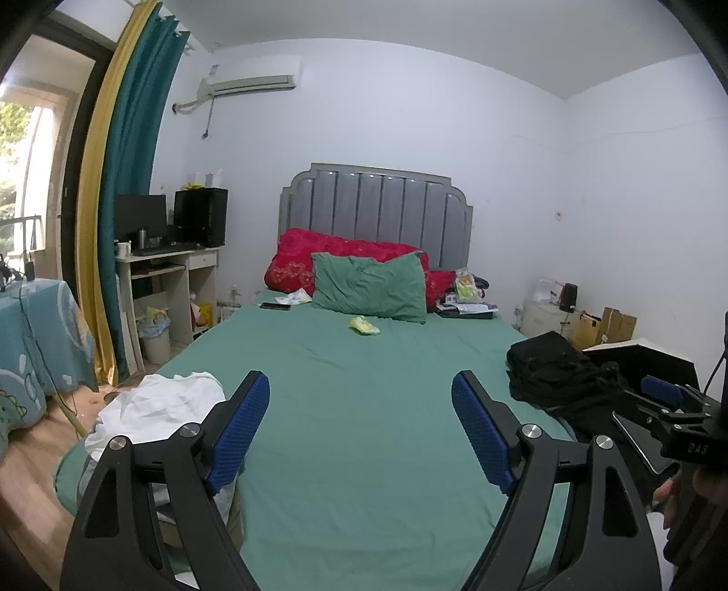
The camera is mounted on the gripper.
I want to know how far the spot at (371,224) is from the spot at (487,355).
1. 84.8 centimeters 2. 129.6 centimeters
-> 2.
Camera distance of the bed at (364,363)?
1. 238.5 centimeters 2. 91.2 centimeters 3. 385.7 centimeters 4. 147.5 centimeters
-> 2.
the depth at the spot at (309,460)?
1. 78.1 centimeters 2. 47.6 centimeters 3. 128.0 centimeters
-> 2.
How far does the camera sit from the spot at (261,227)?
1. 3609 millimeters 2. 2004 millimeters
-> 2.
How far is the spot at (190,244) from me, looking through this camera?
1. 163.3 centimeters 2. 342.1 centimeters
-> 1.
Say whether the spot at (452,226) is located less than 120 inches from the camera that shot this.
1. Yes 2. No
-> 1.
